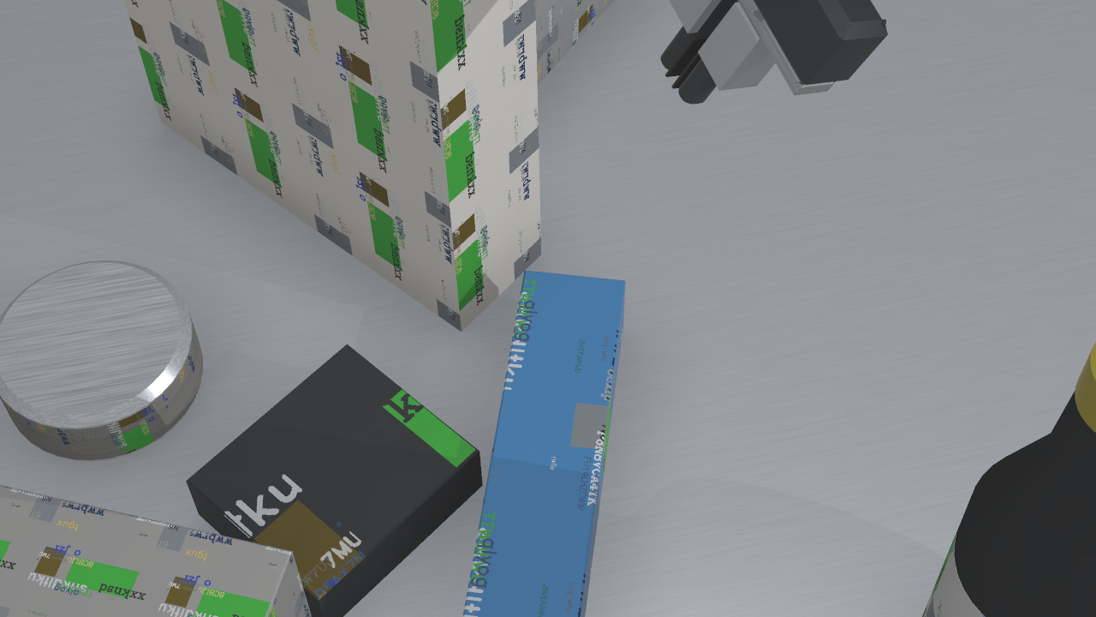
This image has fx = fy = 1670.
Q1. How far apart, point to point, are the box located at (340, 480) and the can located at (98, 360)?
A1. approximately 11.7 centimetres

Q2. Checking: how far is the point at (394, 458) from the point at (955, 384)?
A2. approximately 24.5 centimetres

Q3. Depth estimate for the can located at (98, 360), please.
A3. approximately 69.3 centimetres

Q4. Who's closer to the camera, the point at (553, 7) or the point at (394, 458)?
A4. the point at (394, 458)

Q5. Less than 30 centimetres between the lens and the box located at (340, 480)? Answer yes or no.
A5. no

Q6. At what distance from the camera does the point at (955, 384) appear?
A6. approximately 72.3 centimetres

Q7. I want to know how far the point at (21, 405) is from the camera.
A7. approximately 68.2 centimetres

